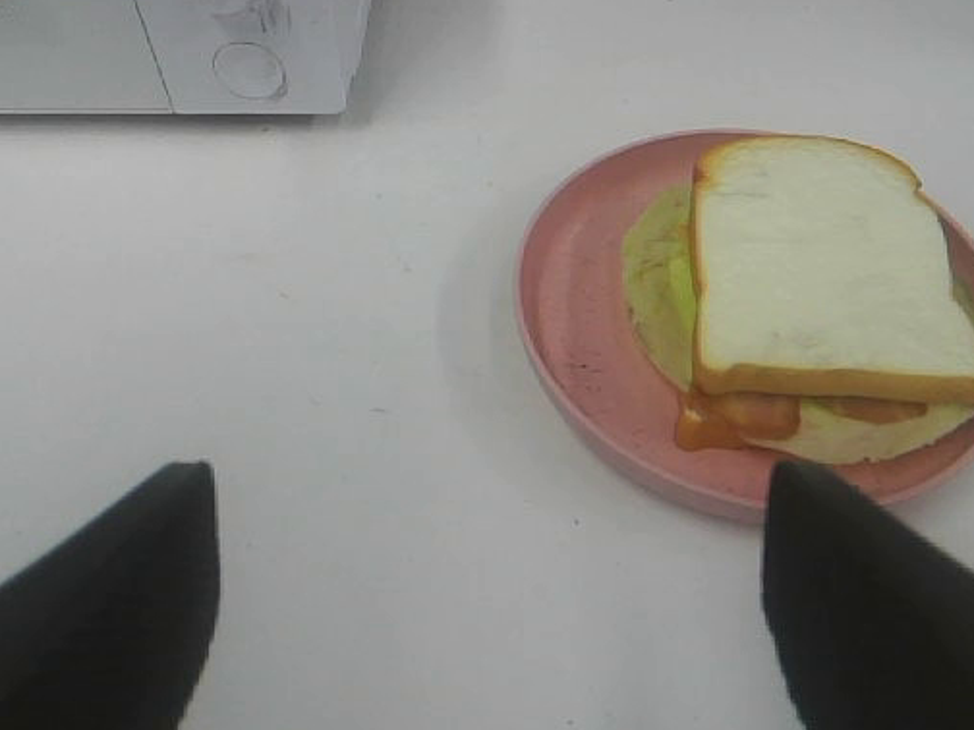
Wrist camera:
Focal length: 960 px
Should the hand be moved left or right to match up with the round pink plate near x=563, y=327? The answer is right.
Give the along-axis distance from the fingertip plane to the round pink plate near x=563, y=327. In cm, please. 30cm or so.
